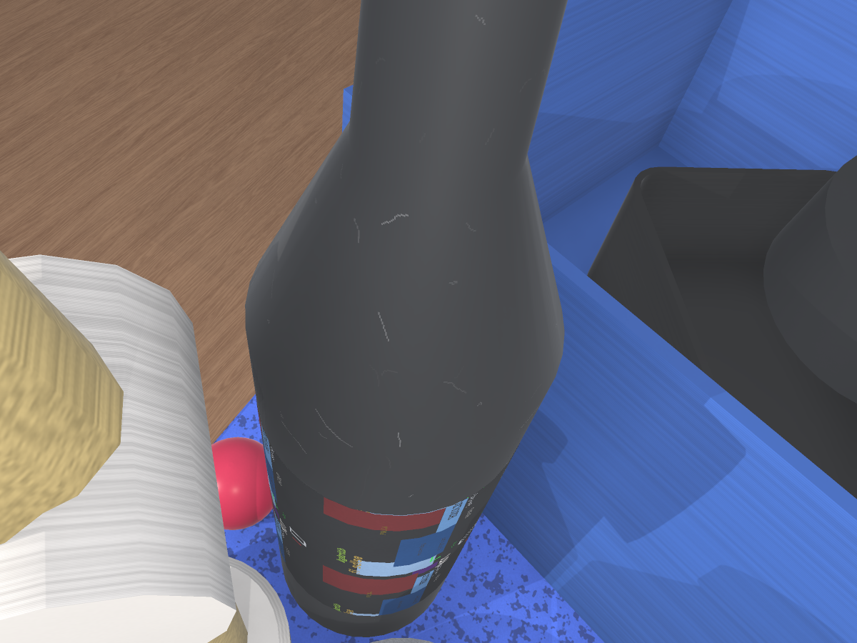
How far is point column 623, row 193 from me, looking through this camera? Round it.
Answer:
About 47 centimeters.
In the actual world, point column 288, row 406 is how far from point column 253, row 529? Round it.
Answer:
About 19 centimeters.
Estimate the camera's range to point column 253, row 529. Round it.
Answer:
About 31 centimeters.
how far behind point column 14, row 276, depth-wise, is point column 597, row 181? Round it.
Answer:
About 37 centimeters.
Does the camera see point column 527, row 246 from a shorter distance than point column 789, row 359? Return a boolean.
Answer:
True
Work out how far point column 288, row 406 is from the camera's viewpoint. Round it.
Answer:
About 15 centimeters.
